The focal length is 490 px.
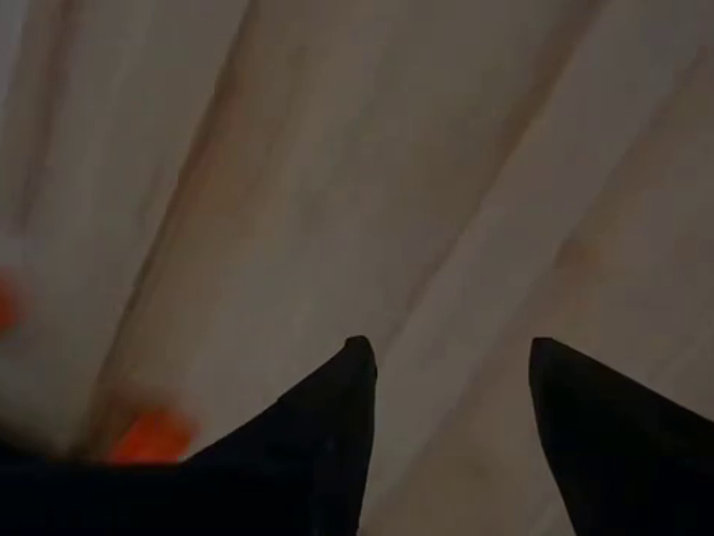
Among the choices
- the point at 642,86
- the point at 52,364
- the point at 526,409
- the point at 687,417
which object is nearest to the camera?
the point at 687,417

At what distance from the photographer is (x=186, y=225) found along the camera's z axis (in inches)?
10.48

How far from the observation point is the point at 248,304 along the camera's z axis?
0.896 ft

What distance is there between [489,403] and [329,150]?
0.16 m

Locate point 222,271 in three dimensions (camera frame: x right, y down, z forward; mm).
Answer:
(-71, 2, 270)

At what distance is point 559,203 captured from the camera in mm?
228

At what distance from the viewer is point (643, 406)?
6.7cm

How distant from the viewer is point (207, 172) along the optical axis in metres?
0.26

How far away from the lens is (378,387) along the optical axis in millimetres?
274

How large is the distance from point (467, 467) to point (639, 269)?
0.15 metres

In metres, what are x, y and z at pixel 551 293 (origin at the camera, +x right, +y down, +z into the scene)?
(0.100, 0.013, 0.241)

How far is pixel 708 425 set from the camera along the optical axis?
0.199 feet

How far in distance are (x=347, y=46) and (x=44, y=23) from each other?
5.75 inches

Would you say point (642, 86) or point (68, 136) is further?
point (68, 136)

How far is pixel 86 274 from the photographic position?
0.935 ft

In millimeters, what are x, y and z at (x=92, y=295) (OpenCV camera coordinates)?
(-146, 15, 288)

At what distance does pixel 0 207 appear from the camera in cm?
28.2

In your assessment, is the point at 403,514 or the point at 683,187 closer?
the point at 683,187

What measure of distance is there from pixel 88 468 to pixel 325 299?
227 millimetres

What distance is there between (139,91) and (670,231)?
0.27 meters

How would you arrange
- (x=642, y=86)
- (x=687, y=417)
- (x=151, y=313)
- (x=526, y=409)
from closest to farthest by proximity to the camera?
(x=687, y=417), (x=642, y=86), (x=526, y=409), (x=151, y=313)

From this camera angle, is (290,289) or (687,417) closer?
(687,417)

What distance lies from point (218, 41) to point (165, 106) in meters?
0.04
